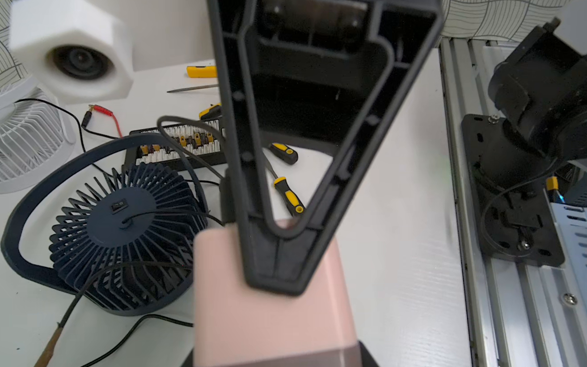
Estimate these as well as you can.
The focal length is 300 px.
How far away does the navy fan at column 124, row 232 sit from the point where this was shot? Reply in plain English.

The picture puts the navy fan at column 124, row 232 at a depth of 25.3 cm.

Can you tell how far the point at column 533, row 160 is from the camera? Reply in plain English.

The point at column 533, row 160 lies at roughly 29.8 cm from the camera.

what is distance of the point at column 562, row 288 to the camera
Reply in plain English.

The point at column 562, row 288 appears at a camera distance of 28.5 cm.

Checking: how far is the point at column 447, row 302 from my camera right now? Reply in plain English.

The range from the camera to the point at column 447, row 302 is 28.2 cm.

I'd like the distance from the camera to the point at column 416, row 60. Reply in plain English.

The picture puts the point at column 416, row 60 at a depth of 8.8 cm.

